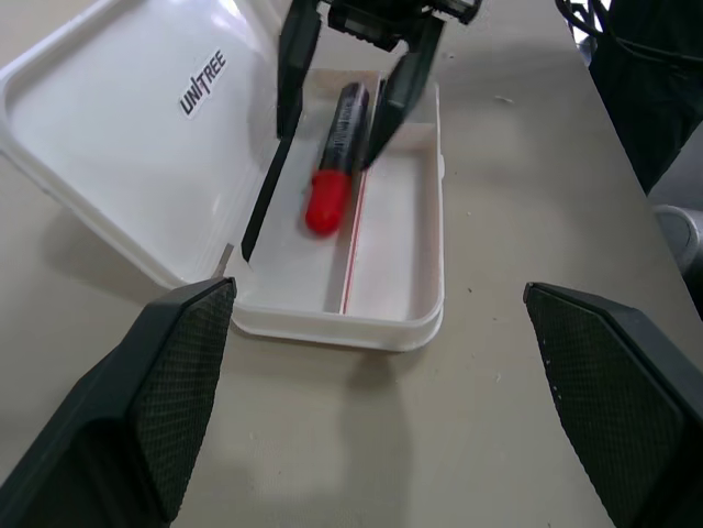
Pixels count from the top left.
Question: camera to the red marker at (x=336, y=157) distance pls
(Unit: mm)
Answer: 221

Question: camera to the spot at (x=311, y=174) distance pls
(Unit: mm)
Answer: 230

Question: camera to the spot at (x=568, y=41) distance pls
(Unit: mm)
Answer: 341

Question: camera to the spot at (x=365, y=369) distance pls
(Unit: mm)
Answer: 158

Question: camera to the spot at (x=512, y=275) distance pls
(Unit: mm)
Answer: 187

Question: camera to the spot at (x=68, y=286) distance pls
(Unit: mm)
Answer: 187

